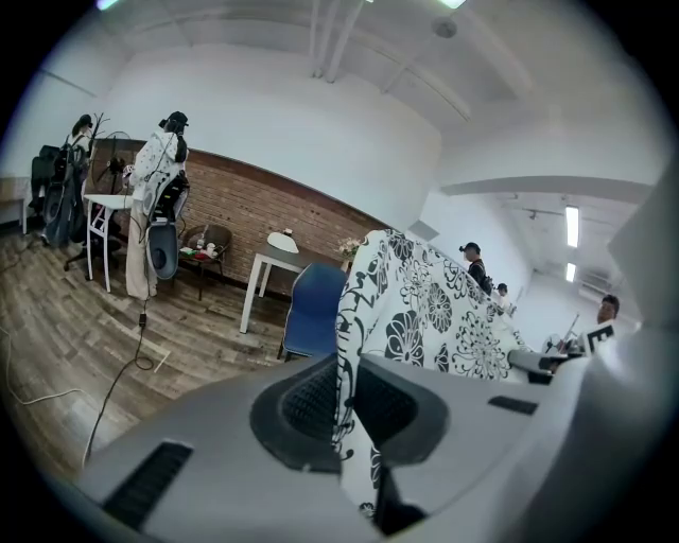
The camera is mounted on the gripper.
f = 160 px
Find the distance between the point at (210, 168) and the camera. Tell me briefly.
1.38 metres.
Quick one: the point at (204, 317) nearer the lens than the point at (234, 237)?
yep
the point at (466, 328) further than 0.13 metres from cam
yep
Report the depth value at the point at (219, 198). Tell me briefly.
I'd estimate 1.52 metres.
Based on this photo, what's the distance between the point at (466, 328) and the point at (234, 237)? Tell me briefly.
Just about 2.17 metres.
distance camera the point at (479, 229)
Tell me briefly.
Close to 2.16 metres.
